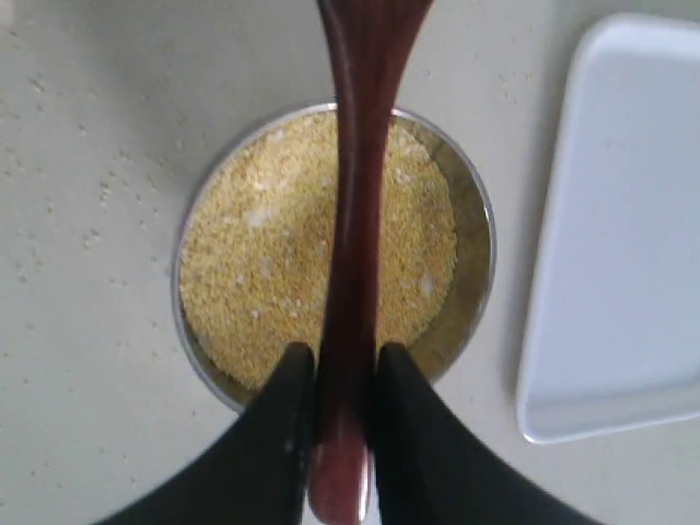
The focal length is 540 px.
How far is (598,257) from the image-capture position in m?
0.346

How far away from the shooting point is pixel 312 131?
22.5 cm

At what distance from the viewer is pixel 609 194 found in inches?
13.17

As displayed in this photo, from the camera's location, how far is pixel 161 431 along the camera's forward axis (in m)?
0.281

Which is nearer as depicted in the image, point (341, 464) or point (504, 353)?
point (341, 464)

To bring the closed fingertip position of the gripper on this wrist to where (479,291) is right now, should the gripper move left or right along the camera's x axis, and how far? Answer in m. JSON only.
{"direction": "right", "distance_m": 0.060}

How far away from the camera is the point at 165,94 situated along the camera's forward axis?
236 mm

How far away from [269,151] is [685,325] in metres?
0.338

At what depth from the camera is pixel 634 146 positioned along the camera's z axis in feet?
1.084

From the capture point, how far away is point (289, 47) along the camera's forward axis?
24.7cm

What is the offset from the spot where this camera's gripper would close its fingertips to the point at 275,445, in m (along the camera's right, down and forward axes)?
(-0.010, -0.003, -0.043)

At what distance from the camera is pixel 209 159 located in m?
0.249

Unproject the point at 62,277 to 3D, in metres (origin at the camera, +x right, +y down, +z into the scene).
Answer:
(-0.128, 0.017, 0.245)

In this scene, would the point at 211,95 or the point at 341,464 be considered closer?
the point at 341,464

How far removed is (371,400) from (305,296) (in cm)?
14.1

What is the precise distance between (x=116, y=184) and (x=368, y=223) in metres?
0.176

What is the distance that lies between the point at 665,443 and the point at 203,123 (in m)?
0.420

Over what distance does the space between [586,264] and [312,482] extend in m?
0.289

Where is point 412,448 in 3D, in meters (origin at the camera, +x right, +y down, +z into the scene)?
(0.009, 0.030, 0.077)

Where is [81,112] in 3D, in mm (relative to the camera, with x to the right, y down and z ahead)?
(-112, -54, 229)

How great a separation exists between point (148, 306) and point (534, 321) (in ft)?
0.742

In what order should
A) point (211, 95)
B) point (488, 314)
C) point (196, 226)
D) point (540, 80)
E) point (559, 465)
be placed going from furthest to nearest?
point (559, 465) → point (488, 314) → point (540, 80) → point (211, 95) → point (196, 226)

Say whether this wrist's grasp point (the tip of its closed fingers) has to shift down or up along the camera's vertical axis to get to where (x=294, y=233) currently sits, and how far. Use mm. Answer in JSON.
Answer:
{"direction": "up", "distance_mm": 35}

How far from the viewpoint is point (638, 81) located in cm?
31.8

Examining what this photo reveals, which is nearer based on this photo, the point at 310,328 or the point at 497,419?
the point at 310,328

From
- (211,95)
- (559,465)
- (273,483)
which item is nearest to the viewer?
(273,483)

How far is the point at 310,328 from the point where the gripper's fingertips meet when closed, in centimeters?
12.9
